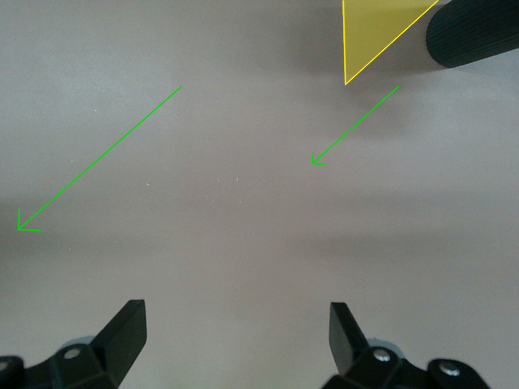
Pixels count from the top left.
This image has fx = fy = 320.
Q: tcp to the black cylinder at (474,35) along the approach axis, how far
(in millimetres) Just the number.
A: 243
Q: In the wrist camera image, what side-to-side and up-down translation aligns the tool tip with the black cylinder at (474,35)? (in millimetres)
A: right: 274, up: 230
